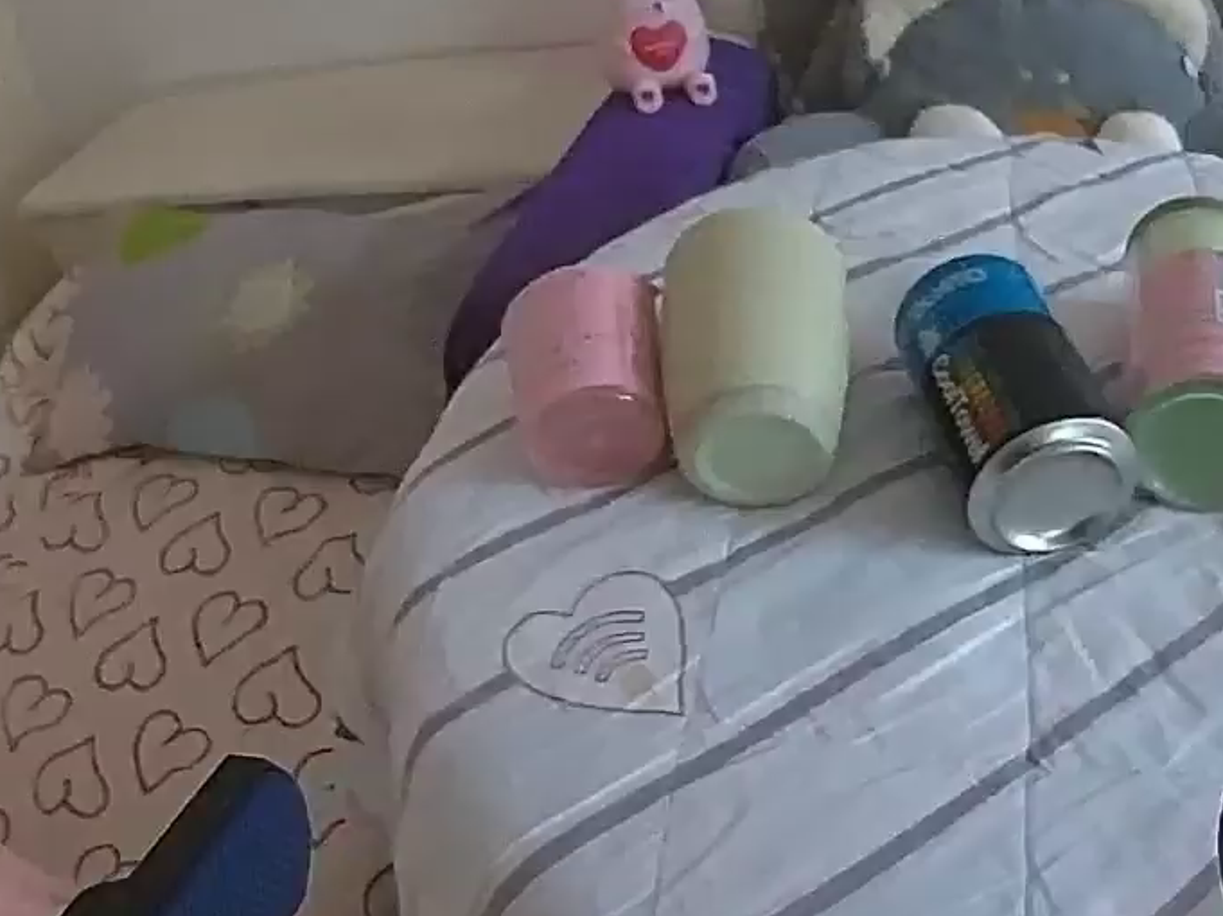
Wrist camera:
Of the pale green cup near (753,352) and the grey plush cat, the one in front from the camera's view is the pale green cup.
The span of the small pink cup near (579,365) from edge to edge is 6.0 centimeters.
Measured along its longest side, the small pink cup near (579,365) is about 8.9 centimeters.
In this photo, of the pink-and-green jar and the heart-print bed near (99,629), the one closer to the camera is the pink-and-green jar.
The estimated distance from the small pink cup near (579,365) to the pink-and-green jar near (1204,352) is 23.2 centimeters.
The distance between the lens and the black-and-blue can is 37.2 centimeters.
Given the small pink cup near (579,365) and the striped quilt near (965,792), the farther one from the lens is the small pink cup.
